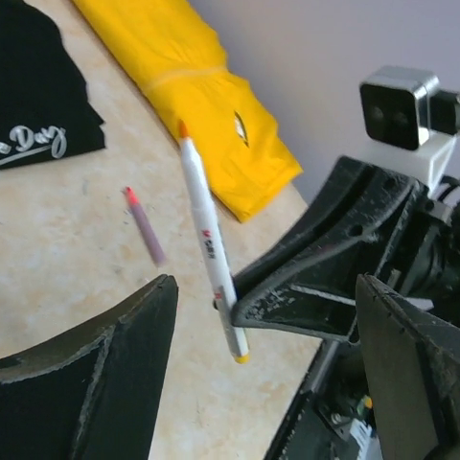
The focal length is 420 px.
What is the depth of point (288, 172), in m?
0.77
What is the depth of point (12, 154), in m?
0.39
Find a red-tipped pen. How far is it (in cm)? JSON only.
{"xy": [143, 225], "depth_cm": 48.9}
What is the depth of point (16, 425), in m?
0.06
